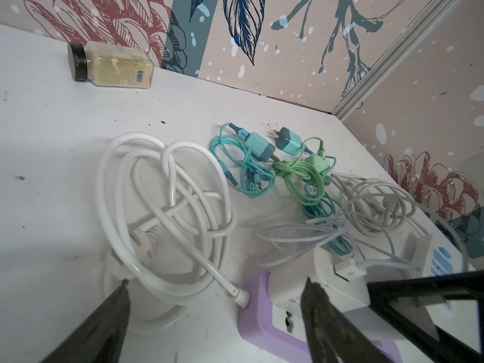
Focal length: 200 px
Query: Is the white adapter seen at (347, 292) more or less of a hazard to an arm working on the right side of the view than to one on the left?
Result: more
Query: If the camera photo were rotated 180 degrees, which side of the purple power strip would the white adapter appear on: right or left?
Result: left
Query: With focus locked on the plug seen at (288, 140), does the purple power strip sit in front of the focus or behind the focus?
Result: in front of the focus
Query: If a grasp were aimed at the exact centre of this view, on which side of the spice jar would the gripper close, right or left?
Result: right
Query: Reading the photo row by row from the top, which of the spice jar or the purple power strip would you reach first?
Result: the spice jar
Query: Tap the purple power strip on its left side, camera view. Does the purple power strip end up closer or farther, relative to the spice jar?
Result: farther
